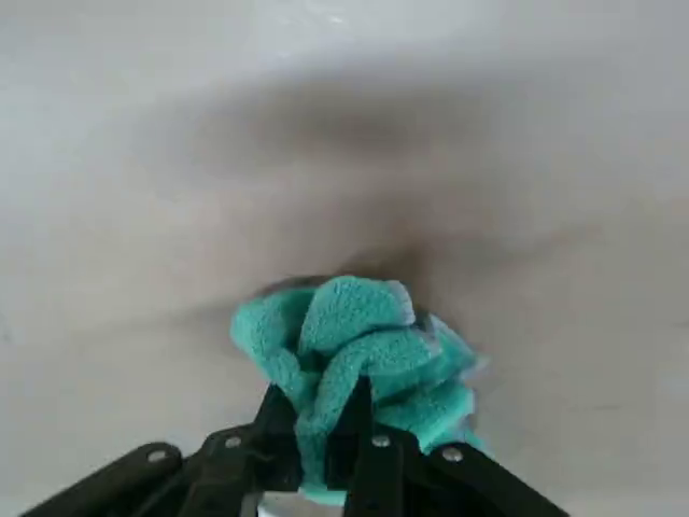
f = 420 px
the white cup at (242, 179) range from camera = No white cup visible.
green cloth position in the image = (361, 350)
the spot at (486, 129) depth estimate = 15 cm.
